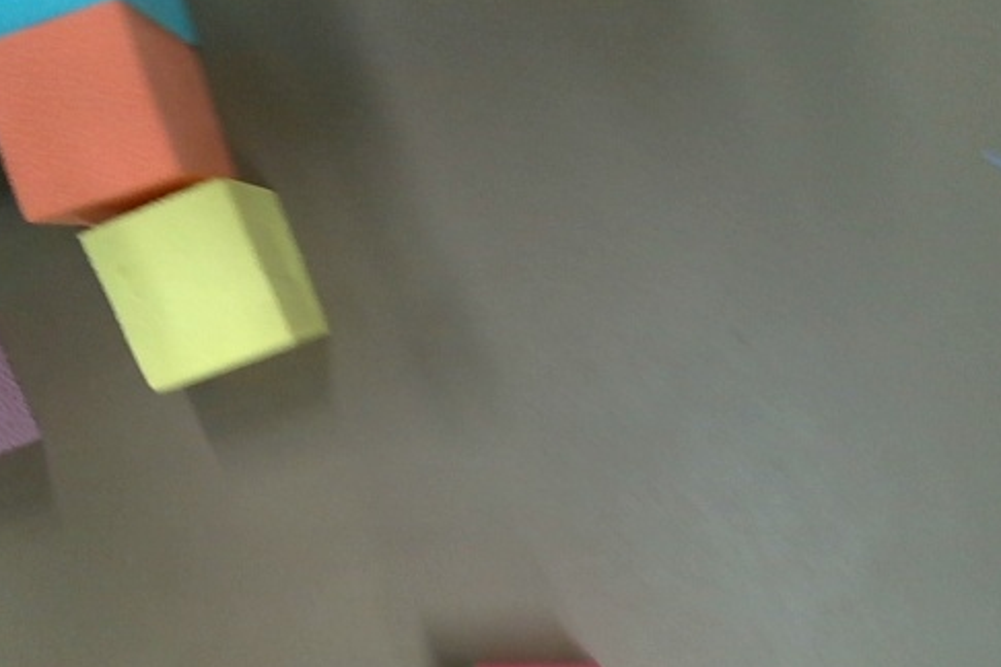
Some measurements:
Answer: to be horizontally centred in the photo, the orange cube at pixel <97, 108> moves right.
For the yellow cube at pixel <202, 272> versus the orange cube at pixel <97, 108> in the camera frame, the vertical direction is down.
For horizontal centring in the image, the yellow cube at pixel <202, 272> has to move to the right.
